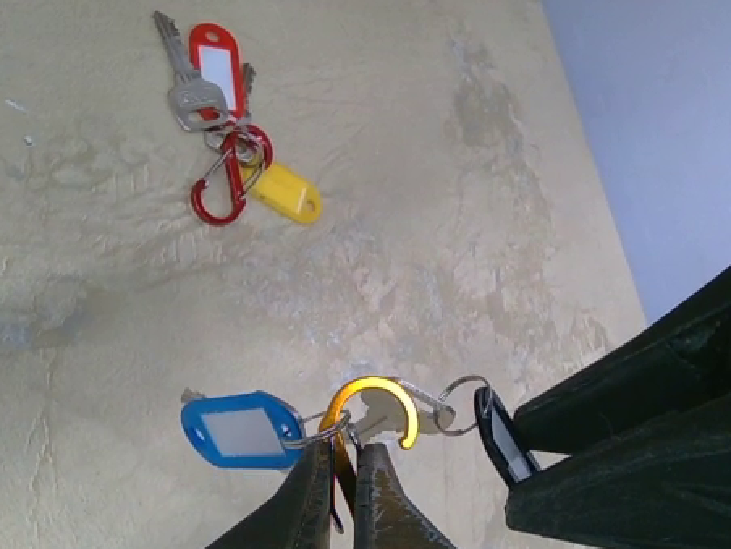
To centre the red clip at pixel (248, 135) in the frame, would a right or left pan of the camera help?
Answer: left
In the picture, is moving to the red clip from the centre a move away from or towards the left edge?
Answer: towards
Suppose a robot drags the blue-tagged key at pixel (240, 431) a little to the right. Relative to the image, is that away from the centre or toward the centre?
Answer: toward the centre
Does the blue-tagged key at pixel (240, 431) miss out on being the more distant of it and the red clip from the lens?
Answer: yes
